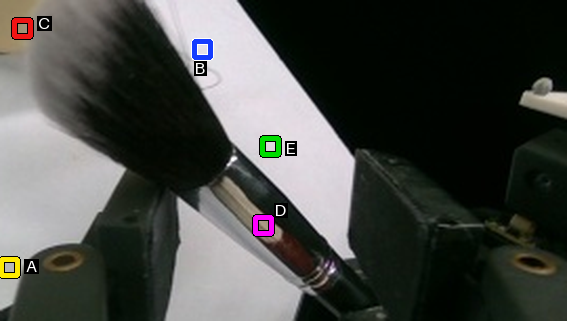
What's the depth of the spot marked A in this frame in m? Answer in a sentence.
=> I'd estimate 0.160 metres.
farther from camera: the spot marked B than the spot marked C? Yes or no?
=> yes
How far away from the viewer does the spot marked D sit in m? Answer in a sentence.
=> It's about 0.092 metres away.
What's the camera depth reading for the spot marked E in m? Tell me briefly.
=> 0.367 metres from the camera.
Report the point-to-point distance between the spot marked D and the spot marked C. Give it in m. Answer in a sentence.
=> That's roughly 0.166 metres.
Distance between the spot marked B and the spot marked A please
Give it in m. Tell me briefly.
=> Roughly 0.245 metres in a straight line.
